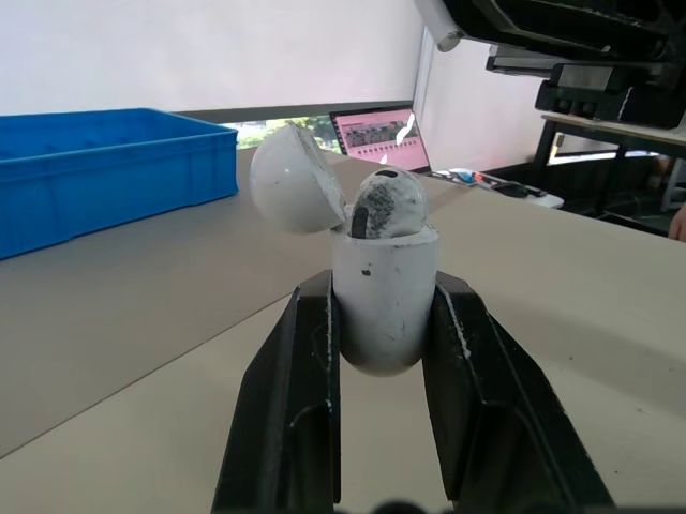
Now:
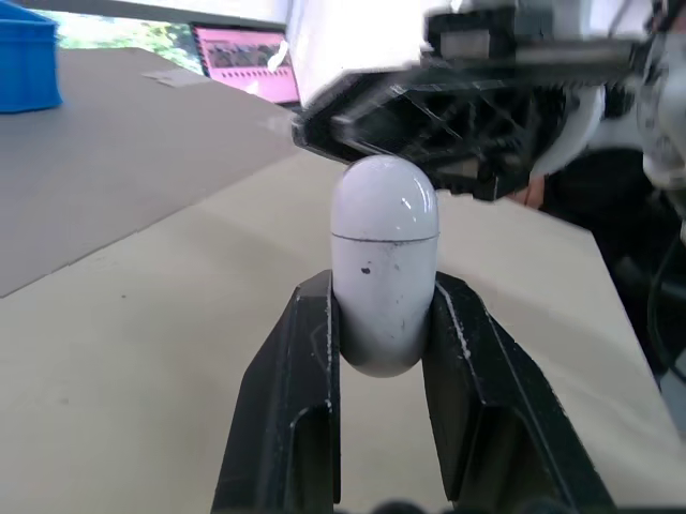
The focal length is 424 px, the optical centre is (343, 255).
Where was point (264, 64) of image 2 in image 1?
[394, 138]
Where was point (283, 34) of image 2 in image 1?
[411, 109]
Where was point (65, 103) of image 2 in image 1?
[240, 191]
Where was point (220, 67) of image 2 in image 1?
[356, 146]
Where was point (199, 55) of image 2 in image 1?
[338, 138]
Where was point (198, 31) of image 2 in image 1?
[337, 119]
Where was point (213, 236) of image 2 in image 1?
hidden
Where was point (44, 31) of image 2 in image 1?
[229, 138]
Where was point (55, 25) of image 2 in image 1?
[236, 132]
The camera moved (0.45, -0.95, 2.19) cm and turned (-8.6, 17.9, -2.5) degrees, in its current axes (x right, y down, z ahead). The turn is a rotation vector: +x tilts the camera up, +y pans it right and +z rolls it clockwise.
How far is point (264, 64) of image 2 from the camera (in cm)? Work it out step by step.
Same point in image 1: (394, 138)
Lens distortion: small
Corrected for the turn = (394, 138) rotated by (8.6, -17.9, 2.5) degrees = (266, 64)
Disparity in x = 266 - 264 = 2 px, too small to triangulate
Depth by eye ~ 108.2 cm
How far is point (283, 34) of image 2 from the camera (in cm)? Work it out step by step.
Same point in image 1: (411, 109)
Lens distortion: small
Corrected for the turn = (411, 109) rotated by (8.6, -17.9, 2.5) degrees = (286, 34)
Disparity in x = 286 - 283 = 3 px, too small to triangulate
Depth by eye ~ 114.2 cm
